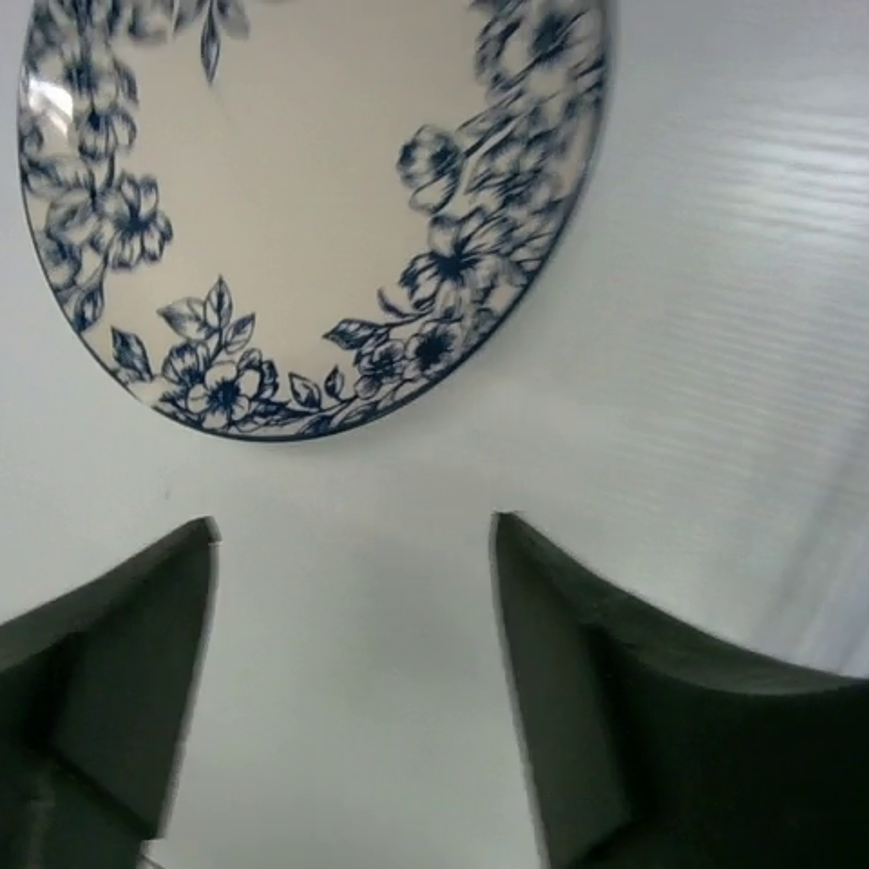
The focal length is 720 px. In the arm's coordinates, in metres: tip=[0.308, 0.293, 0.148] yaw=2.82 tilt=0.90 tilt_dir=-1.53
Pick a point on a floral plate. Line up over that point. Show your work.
Floral plate: at (312, 200)
Going straight down, the gripper lands at: (492, 477)
Offset right in the image ≈ -0.050 m
Offset up in the image ≈ 0.092 m
Image right, in the arm's axes = (cos(yaw), sin(yaw)) = (cos(2.82), sin(2.82)) = (-0.949, 0.316)
Image up, in the arm's axes = (-sin(yaw), cos(yaw)) = (-0.316, -0.949)
Move = offset right × image right + offset up × image up = -0.050 × (-0.949, 0.316) + 0.092 × (-0.316, -0.949) = (0.018, -0.103) m
New position = tip + move = (0.308, 0.293) + (0.018, -0.103) = (0.326, 0.190) m
Distance to move = √(0.018² + (-0.103)²) = 0.105 m
Already lined up (within 0.02 m)? 0.105 ≥ 0.02, so no
